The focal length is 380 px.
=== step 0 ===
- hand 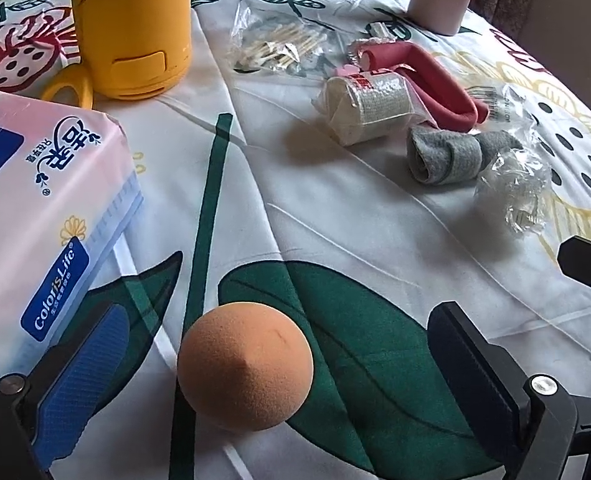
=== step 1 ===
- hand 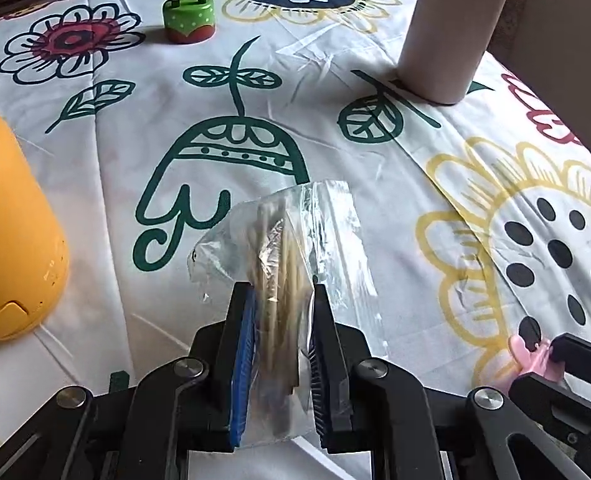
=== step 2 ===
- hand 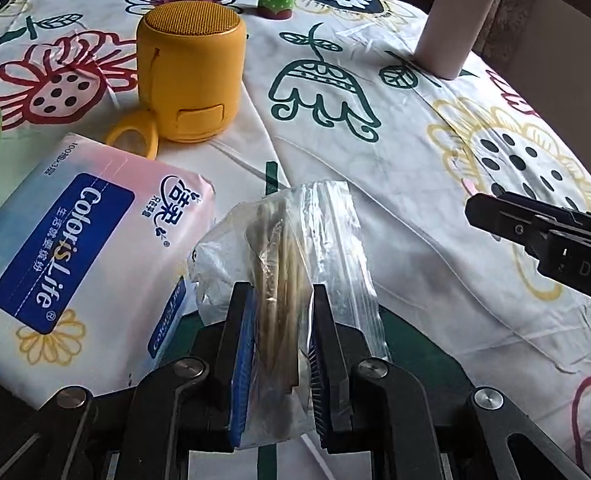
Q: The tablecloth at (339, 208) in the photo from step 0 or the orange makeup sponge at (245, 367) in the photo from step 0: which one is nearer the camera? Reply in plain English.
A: The orange makeup sponge is closer.
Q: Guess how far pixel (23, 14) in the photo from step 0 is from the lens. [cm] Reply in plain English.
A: Around 27.2 centimeters.
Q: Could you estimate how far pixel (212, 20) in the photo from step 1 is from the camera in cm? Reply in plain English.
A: Looks like 28.0 centimeters.
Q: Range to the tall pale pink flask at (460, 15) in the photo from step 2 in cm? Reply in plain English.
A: 34.0 centimeters or so.
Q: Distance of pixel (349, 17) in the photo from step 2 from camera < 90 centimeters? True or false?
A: true
